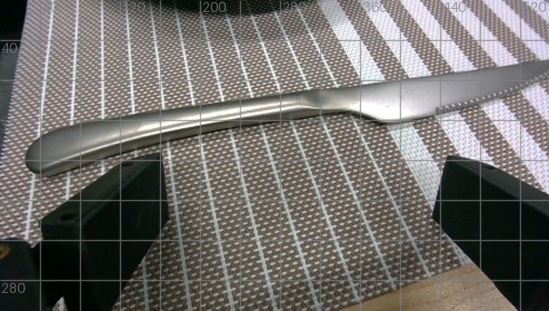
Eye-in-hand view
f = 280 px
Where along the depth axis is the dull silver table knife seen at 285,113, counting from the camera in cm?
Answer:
11.6 cm.
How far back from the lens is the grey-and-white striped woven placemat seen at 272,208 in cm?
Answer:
10.2 cm.
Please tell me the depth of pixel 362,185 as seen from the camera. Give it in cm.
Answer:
10.6 cm.
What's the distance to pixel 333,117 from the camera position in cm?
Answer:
12.0 cm.
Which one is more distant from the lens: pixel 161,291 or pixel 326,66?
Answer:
Pixel 326,66.
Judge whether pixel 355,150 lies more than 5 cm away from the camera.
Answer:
Yes.
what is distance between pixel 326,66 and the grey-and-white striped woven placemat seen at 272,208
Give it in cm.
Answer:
7.3 cm.
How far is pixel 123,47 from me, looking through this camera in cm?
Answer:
13.7 cm.
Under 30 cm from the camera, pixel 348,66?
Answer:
Yes.
